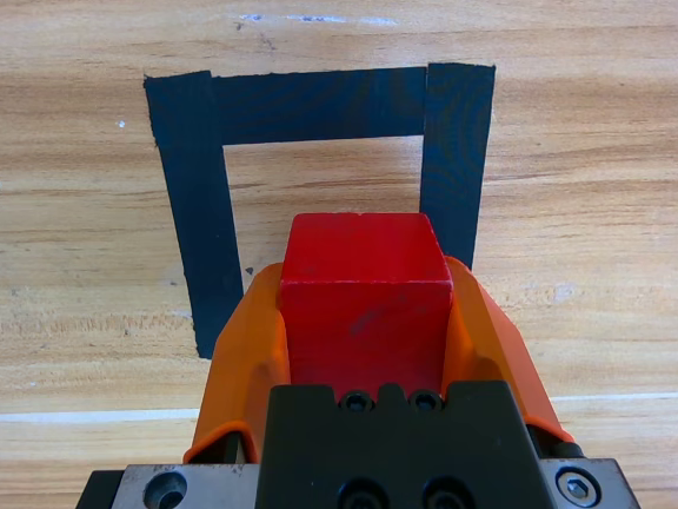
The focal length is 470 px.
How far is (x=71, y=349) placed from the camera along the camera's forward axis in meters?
0.177

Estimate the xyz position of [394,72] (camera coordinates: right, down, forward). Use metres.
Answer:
(0.016, -0.053, 0.134)

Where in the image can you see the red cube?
[364, 289]

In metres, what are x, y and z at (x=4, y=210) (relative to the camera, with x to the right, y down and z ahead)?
(-0.111, -0.015, 0.150)

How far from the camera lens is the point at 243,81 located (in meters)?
0.134

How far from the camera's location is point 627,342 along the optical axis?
0.182 meters

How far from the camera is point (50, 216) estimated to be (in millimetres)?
152

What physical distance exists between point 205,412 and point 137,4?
0.109 meters

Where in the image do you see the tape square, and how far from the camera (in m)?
(197, 177), 0.147 m

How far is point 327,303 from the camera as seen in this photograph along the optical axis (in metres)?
0.109

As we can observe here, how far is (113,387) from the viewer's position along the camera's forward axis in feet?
0.609

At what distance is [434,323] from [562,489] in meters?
0.047

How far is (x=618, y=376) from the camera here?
19.0 centimetres

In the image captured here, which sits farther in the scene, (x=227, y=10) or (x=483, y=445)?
(x=227, y=10)

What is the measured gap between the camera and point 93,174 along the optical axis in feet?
0.478

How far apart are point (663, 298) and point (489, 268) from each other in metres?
0.069

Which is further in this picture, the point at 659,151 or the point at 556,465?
the point at 659,151

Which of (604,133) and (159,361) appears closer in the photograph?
(604,133)

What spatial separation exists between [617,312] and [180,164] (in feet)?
0.544
